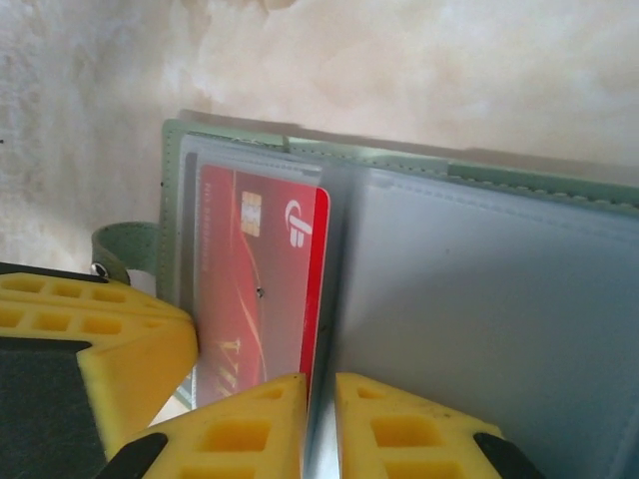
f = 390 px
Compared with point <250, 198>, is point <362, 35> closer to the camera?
Yes.
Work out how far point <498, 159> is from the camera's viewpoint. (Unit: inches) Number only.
2.9
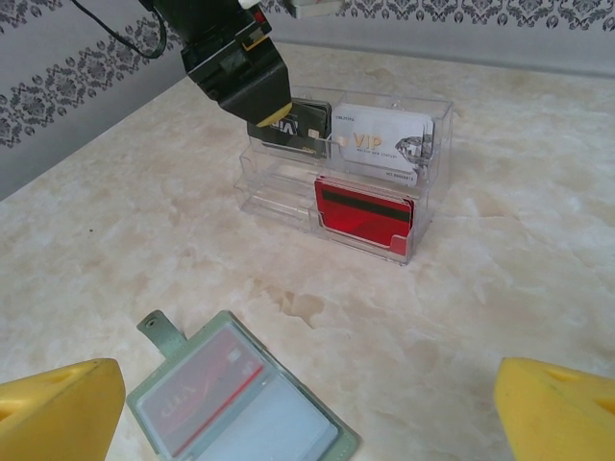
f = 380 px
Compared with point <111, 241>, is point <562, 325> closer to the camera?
Yes.
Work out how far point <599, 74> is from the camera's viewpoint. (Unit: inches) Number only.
18.4
